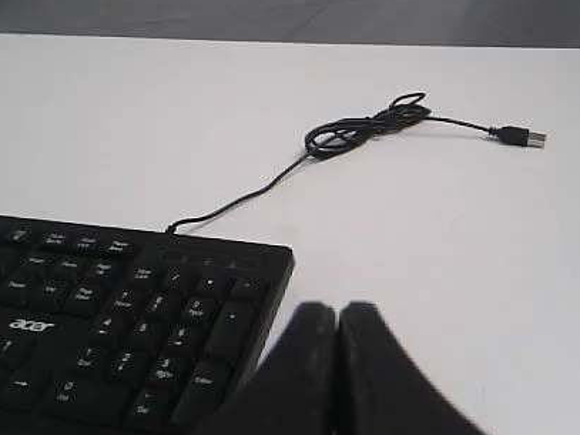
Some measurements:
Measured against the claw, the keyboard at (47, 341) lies left.
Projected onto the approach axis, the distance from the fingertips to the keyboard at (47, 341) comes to 18.8 centimeters.
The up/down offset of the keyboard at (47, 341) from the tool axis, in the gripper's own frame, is 10.8 centimeters down.
